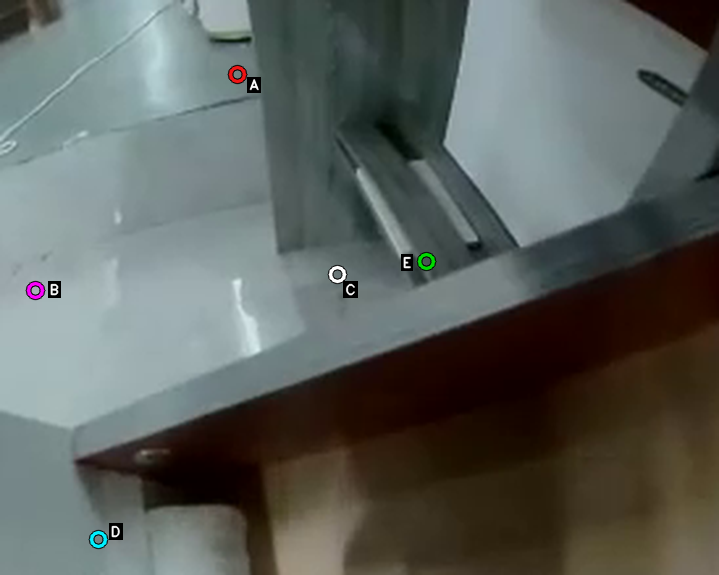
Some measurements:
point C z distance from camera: 951 millimetres
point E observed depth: 587 millimetres
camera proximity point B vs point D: Point D
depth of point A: 972 millimetres
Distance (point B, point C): 802 millimetres
